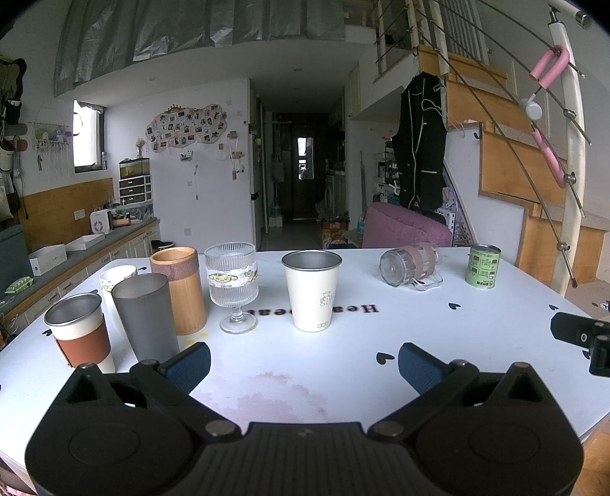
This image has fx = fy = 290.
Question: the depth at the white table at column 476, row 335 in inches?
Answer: 14.4in.

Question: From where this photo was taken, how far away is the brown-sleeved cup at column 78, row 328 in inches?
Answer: 9.1in.

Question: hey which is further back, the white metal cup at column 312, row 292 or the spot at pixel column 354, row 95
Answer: The spot at pixel column 354, row 95.

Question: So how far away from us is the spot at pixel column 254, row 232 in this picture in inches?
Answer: 115.7in.

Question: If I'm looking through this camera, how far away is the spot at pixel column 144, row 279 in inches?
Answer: 12.2in.

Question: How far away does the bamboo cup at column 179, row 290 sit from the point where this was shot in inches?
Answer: 14.2in.

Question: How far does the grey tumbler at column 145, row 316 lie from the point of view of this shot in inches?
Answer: 10.7in.

